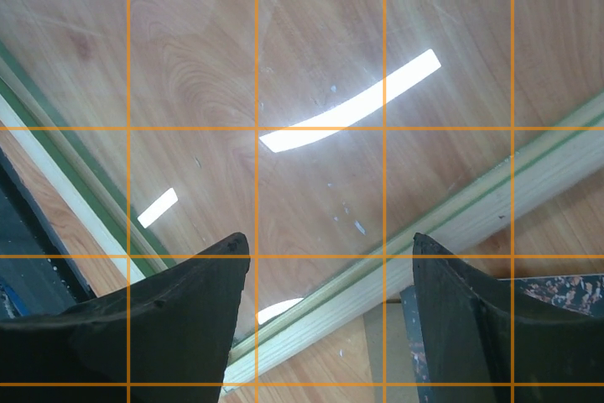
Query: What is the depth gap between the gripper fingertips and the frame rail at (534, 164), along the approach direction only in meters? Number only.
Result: 0.016
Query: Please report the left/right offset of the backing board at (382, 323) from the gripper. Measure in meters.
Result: right by 0.029
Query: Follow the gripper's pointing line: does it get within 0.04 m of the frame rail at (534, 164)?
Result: no
